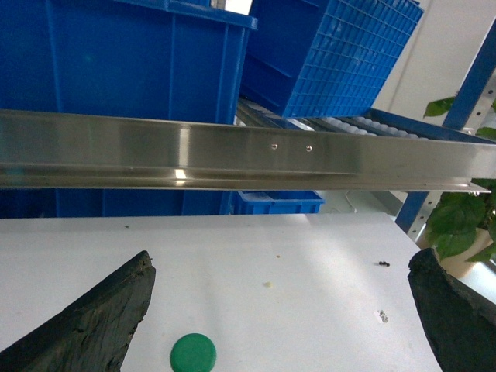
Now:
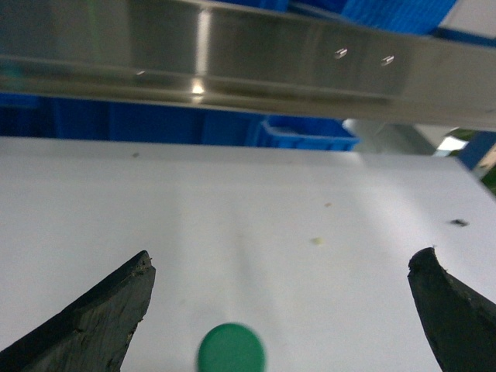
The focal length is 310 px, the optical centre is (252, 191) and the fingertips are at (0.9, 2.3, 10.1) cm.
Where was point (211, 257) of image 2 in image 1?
[183, 301]
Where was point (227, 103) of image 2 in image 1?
[197, 184]
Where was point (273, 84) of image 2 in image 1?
[230, 169]
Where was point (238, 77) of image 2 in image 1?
[203, 167]
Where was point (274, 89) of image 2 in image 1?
[231, 172]
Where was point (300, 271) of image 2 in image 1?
[252, 308]
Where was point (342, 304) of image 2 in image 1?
[285, 331]
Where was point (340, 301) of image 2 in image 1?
[283, 328]
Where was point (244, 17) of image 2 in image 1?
[204, 128]
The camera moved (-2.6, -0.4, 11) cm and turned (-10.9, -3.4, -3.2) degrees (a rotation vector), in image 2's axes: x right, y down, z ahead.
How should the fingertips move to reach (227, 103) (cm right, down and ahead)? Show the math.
Match in image 1: (197, 184)
Lens distortion: small
With the camera's turn undone = (197, 184) rotated by (10.9, 3.4, 3.2) degrees = (217, 122)
Parallax in y = 122 − 103 = 19 px
Pixels from centre = 122 − 191 = -69 px
Depth = (focal length × move down − pixels from centre × move ahead) ÷ parallax = (310 × (-0.4) − (-69) × 11) ÷ 19 = (-124 − (-759)) ÷ 19 = 635 ÷ 19 = 33.4 cm
Right of the camera = (x − centre x) × depth ÷ focal length = (227 − 252) × 33.4 ÷ 310 = -2.7 cm
Down from the camera = (y − centre y) × depth ÷ focal length = (103 − 191) × 33.4 ÷ 310 = -9.5 cm
Offset = (right, down, depth) − fingertips = (-2.7, -9.5, 33.4) − (0.9, 2.3, 10.1) = (-3.6, -11.8, 23.3) cm
If I closed now, would that point be between the fingertips? no
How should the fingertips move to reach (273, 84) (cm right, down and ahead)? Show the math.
Match in image 1: (230, 169)
Lens distortion: small
With the camera's turn undone = (230, 169) rotated by (10.9, 3.4, 3.2) degrees = (251, 108)
Parallax in y = 108 − 84 = 24 px
Pixels from centre = 108 − 191 = -83 px
Depth = (focal length × move down − pixels from centre × move ahead) ÷ parallax = (310 × (-0.4) − (-83) × 11) ÷ 24 = (-124 − (-913)) ÷ 24 = 789 ÷ 24 = 32.9 cm
Right of the camera = (x − centre x) × depth ÷ focal length = (273 − 252) × 32.9 ÷ 310 = 2.2 cm
Down from the camera = (y − centre y) × depth ÷ focal length = (84 − 191) × 32.9 ÷ 310 = -11.4 cm
Offset = (right, down, depth) − fingertips = (2.2, -11.4, 32.9) − (0.9, 2.3, 10.1) = (1.3, -13.7, 22.8) cm
If I closed now, would that point be between the fingertips? no
